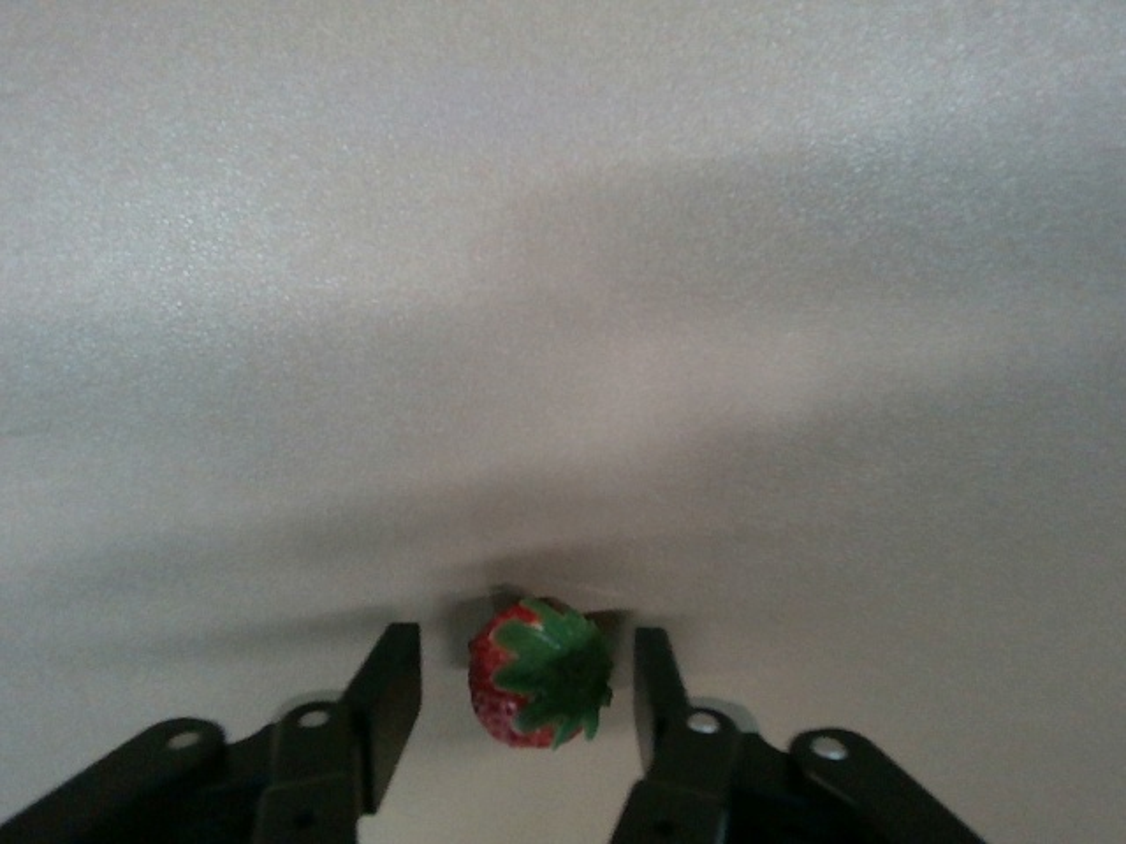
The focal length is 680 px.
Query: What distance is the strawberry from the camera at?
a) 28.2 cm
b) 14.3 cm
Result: b
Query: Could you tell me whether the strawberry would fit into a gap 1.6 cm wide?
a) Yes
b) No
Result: b
